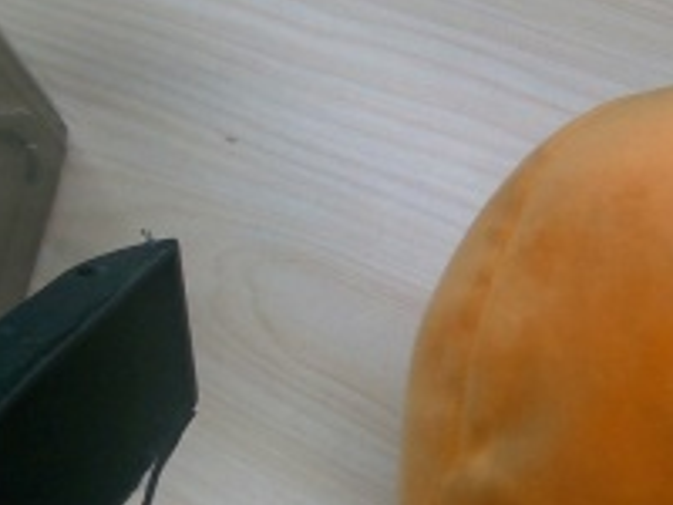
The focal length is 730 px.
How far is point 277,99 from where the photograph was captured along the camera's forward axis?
0.930ft

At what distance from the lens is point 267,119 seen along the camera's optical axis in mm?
280

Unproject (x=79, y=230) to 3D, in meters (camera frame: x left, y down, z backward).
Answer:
(0.087, -0.008, -0.277)

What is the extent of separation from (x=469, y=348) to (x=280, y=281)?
12.1 cm

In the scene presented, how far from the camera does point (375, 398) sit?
0.749ft

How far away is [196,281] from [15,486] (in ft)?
0.634

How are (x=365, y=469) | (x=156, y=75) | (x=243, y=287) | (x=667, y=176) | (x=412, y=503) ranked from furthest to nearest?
(x=156, y=75)
(x=243, y=287)
(x=365, y=469)
(x=412, y=503)
(x=667, y=176)

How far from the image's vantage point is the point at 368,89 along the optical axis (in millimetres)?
277

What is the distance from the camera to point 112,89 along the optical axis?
0.302m

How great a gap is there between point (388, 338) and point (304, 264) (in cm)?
3.9

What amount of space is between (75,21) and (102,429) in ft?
0.926

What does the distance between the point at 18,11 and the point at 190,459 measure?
8.23 inches

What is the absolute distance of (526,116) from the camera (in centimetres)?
25.8

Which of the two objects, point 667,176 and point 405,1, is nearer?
point 667,176

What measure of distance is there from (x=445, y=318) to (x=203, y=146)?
6.25 inches

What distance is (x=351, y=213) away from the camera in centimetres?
25.7

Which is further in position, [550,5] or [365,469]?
[550,5]

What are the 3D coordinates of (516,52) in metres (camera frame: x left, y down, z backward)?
(-0.069, -0.077, -0.271)

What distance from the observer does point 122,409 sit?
3.15 inches

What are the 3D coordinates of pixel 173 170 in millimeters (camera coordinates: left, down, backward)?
(57, -30, -279)

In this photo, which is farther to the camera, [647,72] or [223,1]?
[223,1]

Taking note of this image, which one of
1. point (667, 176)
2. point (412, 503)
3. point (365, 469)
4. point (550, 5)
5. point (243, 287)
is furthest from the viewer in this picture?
point (550, 5)

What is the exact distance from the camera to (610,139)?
0.431ft
